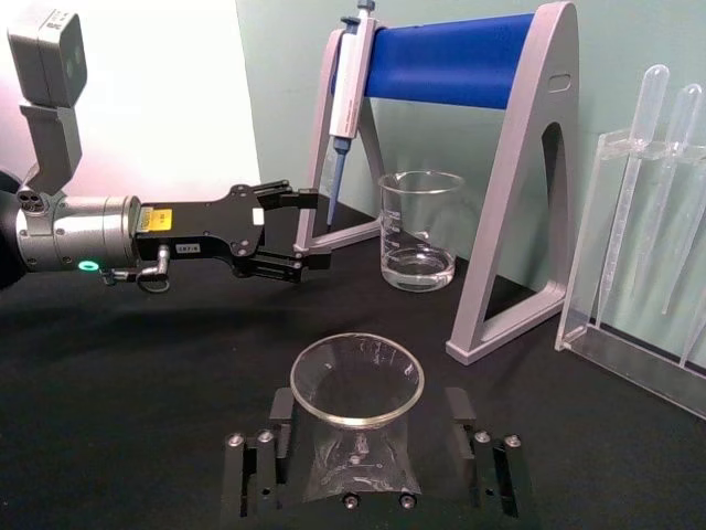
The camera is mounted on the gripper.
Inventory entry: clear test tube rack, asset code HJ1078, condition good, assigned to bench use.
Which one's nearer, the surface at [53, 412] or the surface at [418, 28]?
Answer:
The surface at [53, 412], it seems.
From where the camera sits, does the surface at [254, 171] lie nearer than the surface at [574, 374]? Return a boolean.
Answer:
False
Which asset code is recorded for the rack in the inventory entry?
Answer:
Asset code HJ1078
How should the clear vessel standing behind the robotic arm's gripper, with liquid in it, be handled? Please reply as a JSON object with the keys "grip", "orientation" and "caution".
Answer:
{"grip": "gentle but secure, around the sides", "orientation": "upright", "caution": "move slowly to avoid spilling the liquid or breaking the vessel"}
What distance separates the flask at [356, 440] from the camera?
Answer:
It's 14.1 centimetres away.
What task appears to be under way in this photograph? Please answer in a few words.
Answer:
Robotic handling of liquids with a pipette
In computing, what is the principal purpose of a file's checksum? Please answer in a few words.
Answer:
Verifying data integrity
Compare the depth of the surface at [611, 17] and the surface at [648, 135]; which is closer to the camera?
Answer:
The closer one is the surface at [648, 135].
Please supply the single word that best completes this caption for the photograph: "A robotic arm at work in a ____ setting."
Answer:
Laboratory
